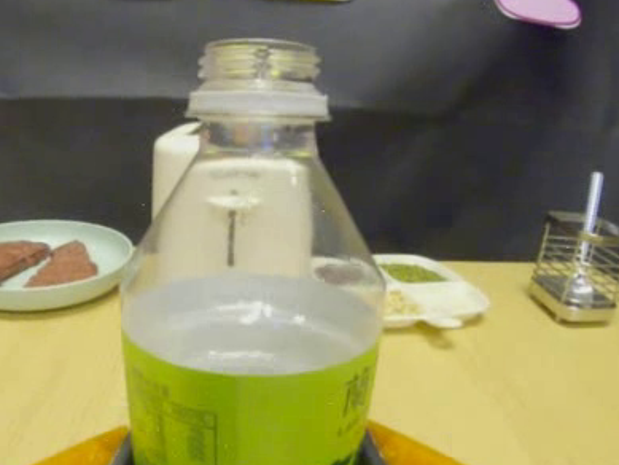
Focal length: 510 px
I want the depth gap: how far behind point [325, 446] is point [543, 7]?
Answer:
0.537 m.
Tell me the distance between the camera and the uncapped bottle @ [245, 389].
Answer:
0.100 m.
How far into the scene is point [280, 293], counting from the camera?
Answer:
0.108 m.
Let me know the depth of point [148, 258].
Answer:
0.114 m.
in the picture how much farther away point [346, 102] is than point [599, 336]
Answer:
0.195 m.
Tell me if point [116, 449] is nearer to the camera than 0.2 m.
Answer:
Yes.
